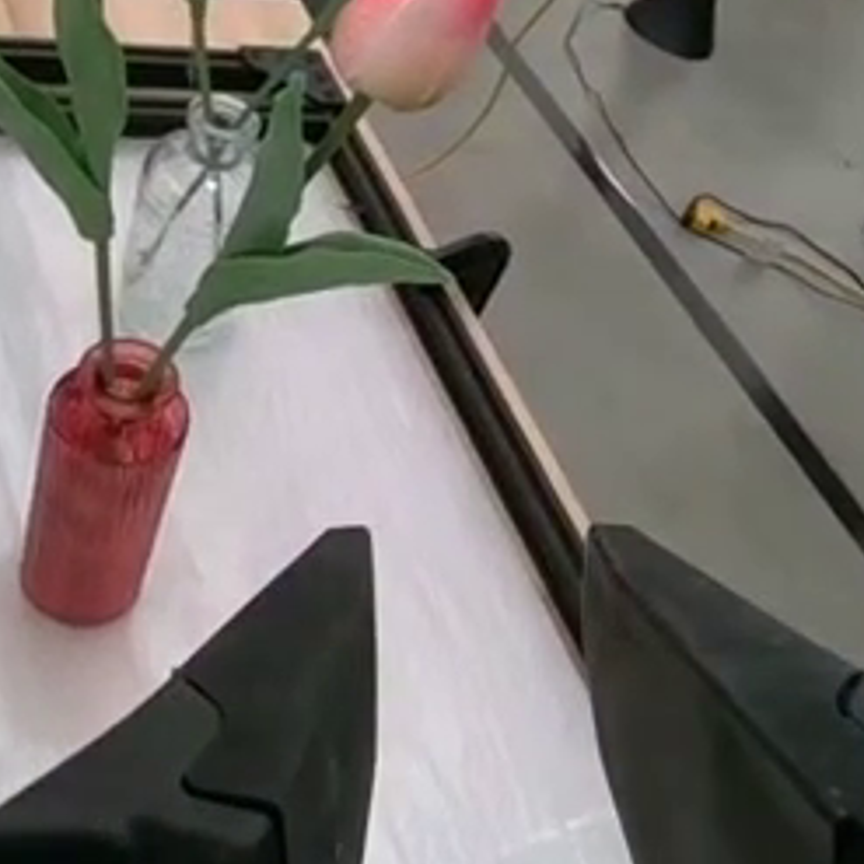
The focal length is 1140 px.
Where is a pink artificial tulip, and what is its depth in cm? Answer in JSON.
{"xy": [414, 19], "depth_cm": 24.4}
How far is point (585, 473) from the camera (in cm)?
187.9
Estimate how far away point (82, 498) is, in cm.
41.8
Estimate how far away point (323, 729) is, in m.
0.068
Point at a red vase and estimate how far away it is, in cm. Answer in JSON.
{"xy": [113, 445], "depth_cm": 40.0}
